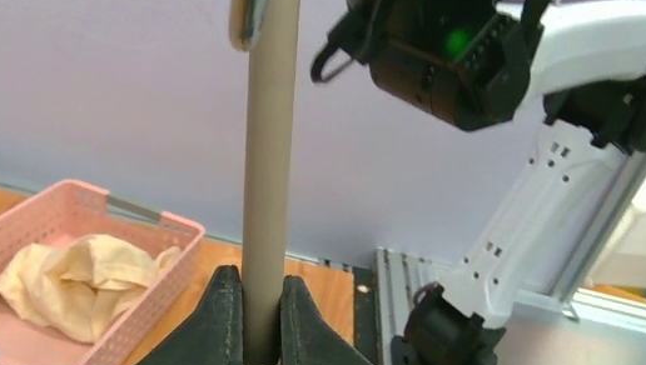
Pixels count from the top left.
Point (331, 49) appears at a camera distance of 0.279 meters.
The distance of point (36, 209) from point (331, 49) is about 0.513 meters.
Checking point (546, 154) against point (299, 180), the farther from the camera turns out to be point (299, 180).
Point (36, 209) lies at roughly 0.634 meters from the camera.
